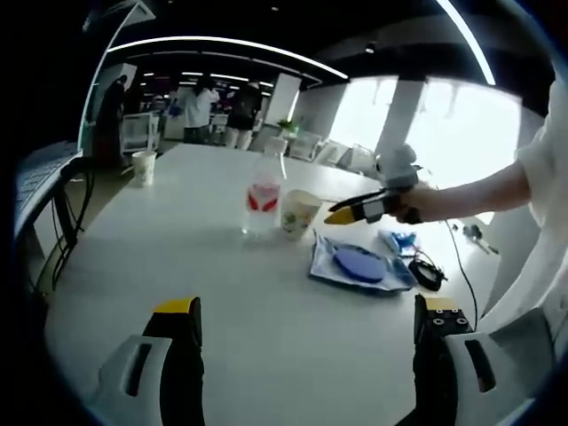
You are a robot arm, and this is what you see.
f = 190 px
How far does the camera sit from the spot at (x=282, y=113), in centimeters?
I'd say 504.7 cm.
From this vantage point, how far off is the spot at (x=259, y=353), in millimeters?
Estimated at 155 mm.
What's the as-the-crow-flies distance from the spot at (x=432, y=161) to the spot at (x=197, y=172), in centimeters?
Close to 280.6 cm.
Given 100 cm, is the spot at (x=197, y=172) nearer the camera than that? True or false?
True.
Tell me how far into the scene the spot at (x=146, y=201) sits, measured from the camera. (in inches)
Estimated at 12.2 in.
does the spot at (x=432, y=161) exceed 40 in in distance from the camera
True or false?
True.
